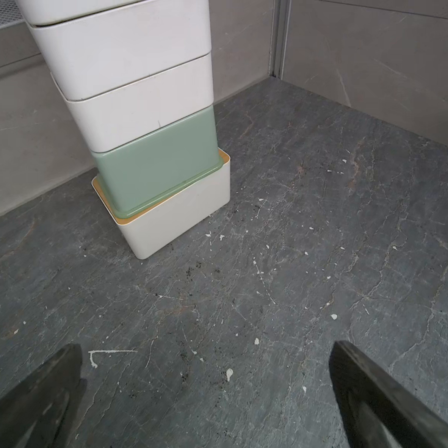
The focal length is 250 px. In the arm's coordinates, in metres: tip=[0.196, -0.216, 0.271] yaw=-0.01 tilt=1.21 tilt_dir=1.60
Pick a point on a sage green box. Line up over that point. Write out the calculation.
Sage green box: at (168, 158)
Going straight down, the gripper lands at: (231, 431)
Gap right in the picture ≈ -0.065 m
Gap up in the picture ≈ 0.269 m
Picture right, in the arm's axes = (cos(yaw), sin(yaw)) = (cos(-0.01), sin(-0.01)) = (1.000, -0.010)
Picture up, in the arm's axes = (-sin(yaw), cos(yaw)) = (0.010, 1.000)
Move = gap right × picture right + gap up × picture up = -0.065 × (1.000, -0.010) + 0.269 × (0.010, 1.000) = (-0.062, 0.270) m
New position = tip + move = (0.196, -0.216) + (-0.062, 0.270) = (0.134, 0.054) m
Distance to move = √((-0.062)² + 0.270²) = 0.277 m
Lined up already (within 0.02 m)? 0.277 ≥ 0.02, so no
